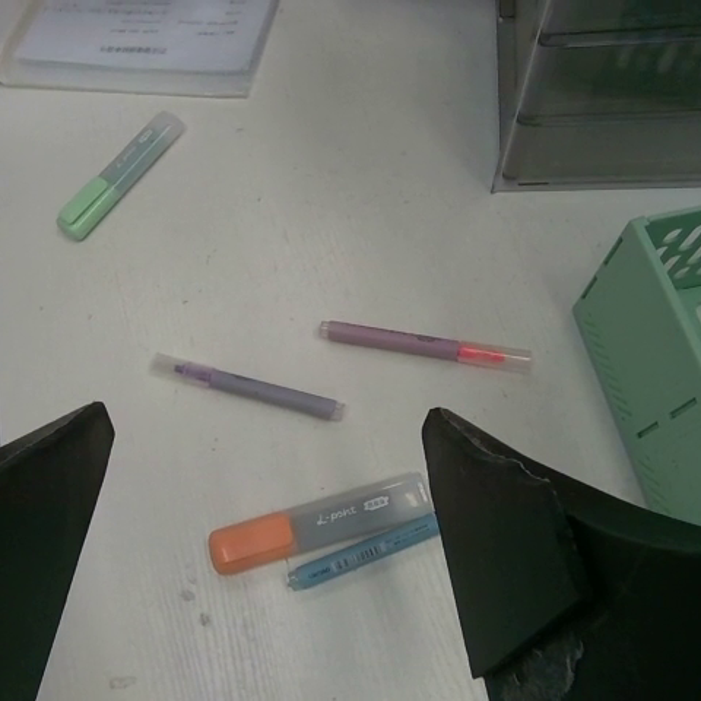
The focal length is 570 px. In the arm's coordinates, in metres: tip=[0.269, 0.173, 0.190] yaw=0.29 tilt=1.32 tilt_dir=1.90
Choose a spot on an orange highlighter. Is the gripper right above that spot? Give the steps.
Orange highlighter: at (311, 527)
Going straight down, the gripper lands at: (316, 520)
Gap right in the picture: about -0.002 m
Gap up in the picture: about -0.004 m
Picture right, in the arm's axes = (cos(yaw), sin(yaw)) = (cos(0.29), sin(0.29)) = (0.958, 0.286)
Picture up, in the arm's axes = (-sin(yaw), cos(yaw)) = (-0.286, 0.958)
Move = gap right * picture right + gap up * picture up = -0.002 * (0.958, 0.286) + (-0.004) * (-0.286, 0.958) = (-0.001, -0.004) m
Target = tip + move = (0.269, 0.173) + (-0.001, -0.004) = (0.268, 0.169) m
Length of the move = sqrt((-0.001)^2 + (-0.004)^2) = 0.004 m
Lined up (within 0.02 m)? 0.004 < 0.02, so yes
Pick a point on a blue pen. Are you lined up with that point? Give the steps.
Blue pen: at (362, 552)
Going straight down, the gripper lands at: (316, 520)
Gap right in the picture: about 0.024 m
Gap up in the picture: about -0.015 m
Picture right, in the arm's axes = (cos(yaw), sin(yaw)) = (cos(0.29), sin(0.29)) = (0.958, 0.286)
Picture up, in the arm's axes = (-sin(yaw), cos(yaw)) = (-0.286, 0.958)
Move = gap right * picture right + gap up * picture up = 0.024 * (0.958, 0.286) + (-0.015) * (-0.286, 0.958) = (0.027, -0.008) m
Target = tip + move = (0.269, 0.173) + (0.027, -0.008) = (0.296, 0.165) m
Length of the move = sqrt(0.027^2 + (-0.008)^2) = 0.028 m
Lined up (within 0.02 m)? 0.028 >= 0.02, so no
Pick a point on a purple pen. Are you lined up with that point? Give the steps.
Purple pen: at (247, 386)
Going straight down, the gripper lands at: (316, 520)
Gap right in the picture: about -0.039 m
Gap up in the picture: about 0.078 m
Picture right, in the arm's axes = (cos(yaw), sin(yaw)) = (cos(0.29), sin(0.29)) = (0.958, 0.286)
Picture up, in the arm's axes = (-sin(yaw), cos(yaw)) = (-0.286, 0.958)
Move = gap right * picture right + gap up * picture up = -0.039 * (0.958, 0.286) + 0.078 * (-0.286, 0.958) = (-0.060, 0.064) m
Target = tip + move = (0.269, 0.173) + (-0.060, 0.064) = (0.209, 0.237) m
Length of the move = sqrt((-0.060)^2 + 0.064^2) = 0.088 m
Lined up (within 0.02 m)? 0.088 >= 0.02, so no
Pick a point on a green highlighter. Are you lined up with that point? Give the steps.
Green highlighter: at (117, 175)
Going straight down, the gripper lands at: (316, 520)
Gap right in the picture: about -0.140 m
Gap up in the picture: about 0.241 m
Picture right, in the arm's axes = (cos(yaw), sin(yaw)) = (cos(0.29), sin(0.29)) = (0.958, 0.286)
Picture up, in the arm's axes = (-sin(yaw), cos(yaw)) = (-0.286, 0.958)
Move = gap right * picture right + gap up * picture up = -0.140 * (0.958, 0.286) + 0.241 * (-0.286, 0.958) = (-0.203, 0.191) m
Target = tip + move = (0.269, 0.173) + (-0.203, 0.191) = (0.066, 0.364) m
Length of the move = sqrt((-0.203)^2 + 0.191^2) = 0.279 m
Lined up (within 0.02 m)? 0.279 >= 0.02, so no
